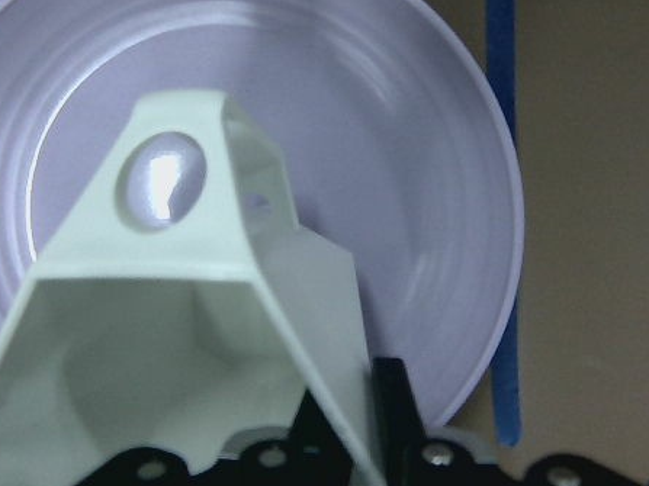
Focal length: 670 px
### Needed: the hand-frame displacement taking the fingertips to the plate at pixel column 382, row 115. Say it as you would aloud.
Thirteen millimetres to the right; sixty-two millimetres up; seventy-four millimetres forward

